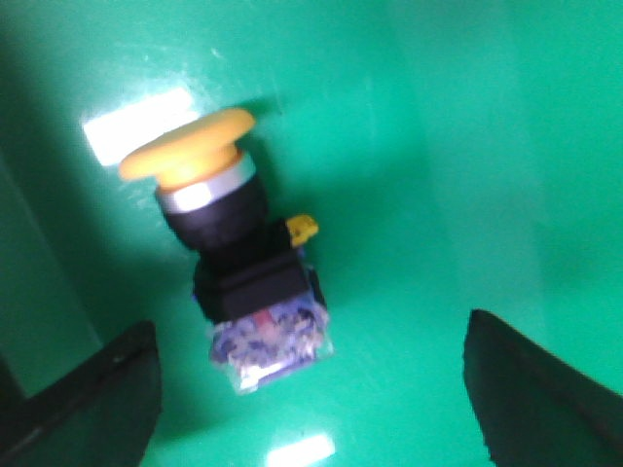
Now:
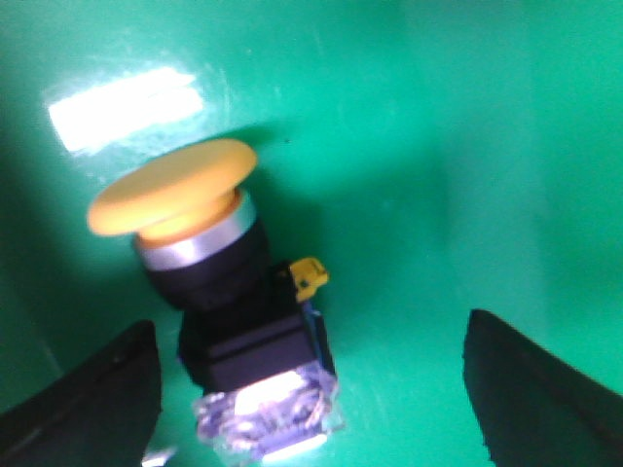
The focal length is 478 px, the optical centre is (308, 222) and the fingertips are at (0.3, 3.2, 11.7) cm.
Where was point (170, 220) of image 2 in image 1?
[186, 164]
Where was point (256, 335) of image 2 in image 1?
[257, 269]
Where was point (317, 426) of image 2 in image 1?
[312, 354]
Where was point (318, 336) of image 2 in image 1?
[310, 277]
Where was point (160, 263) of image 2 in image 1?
[176, 205]
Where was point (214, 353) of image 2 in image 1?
[223, 285]
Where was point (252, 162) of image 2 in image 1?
[252, 123]
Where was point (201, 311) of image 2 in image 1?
[211, 249]
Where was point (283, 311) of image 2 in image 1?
[279, 250]
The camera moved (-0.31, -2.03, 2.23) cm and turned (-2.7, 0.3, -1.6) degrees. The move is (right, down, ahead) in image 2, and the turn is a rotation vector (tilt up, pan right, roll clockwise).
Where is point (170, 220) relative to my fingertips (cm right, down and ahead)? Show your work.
In image 1: (186, 164)
Lens distortion: small
Without the rotation = (186, 164) rotated by (2.7, -0.3, 1.6) degrees = (184, 137)
Disparity in y = 137 - 220 = -83 px
Pixels from centre = 137 - 222 = -85 px
Depth = (focal length * move down - pixels from centre * move ahead) / disparity = (478 * (-2.03) - (-85) * 2.23) / (-83) = (-970.34 - (-189.55)) / (-83) = -780.79 / (-83) = 9.4 cm
Right of the camera = (x - centre x) * depth / focal length = (170 - 308) * 9.4 / 478 = -2.7 cm
Down from the camera = (y - centre y) * depth / focal length = (220 - 222) * 9.4 / 478 = 0.0 cm
Offset = (right, down, depth) - fingertips = (-2.7, 0.0, 9.4) - (0.3, 3.2, 11.7) = (-3.0, -3.2, -2.3) cm
Would the fingertips close on that exact spot? no
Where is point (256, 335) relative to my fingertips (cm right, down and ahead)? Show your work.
In image 1: (257, 269)
Lens distortion: small
Without the rotation = (257, 269) rotated by (2.7, -0.3, 1.6) degrees = (254, 245)
Disparity in y = 245 - 335 = -90 px
Pixels from centre = 245 - 222 = 23 px
Depth = (focal length * move down - pixels from centre * move ahead) / disparity = (478 * (-2.03) - 23 * 2.23) / (-90) = (-970.34 - 51.29) / (-90) = -1021.63 / (-90) = 11.4 cm
Right of the camera = (x - centre x) * depth / focal length = (256 - 308) * 11.4 / 478 = -1.2 cm
Down from the camera = (y - centre y) * depth / focal length = (335 - 222) * 11.4 / 478 = 2.7 cm
Offset = (right, down, depth) - fingertips = (-1.2, 2.7, 11.4) - (0.3, 3.2, 11.7) = (-1.5, -0.5, -0.3) cm
Would the fingertips close on that exact spot? yes
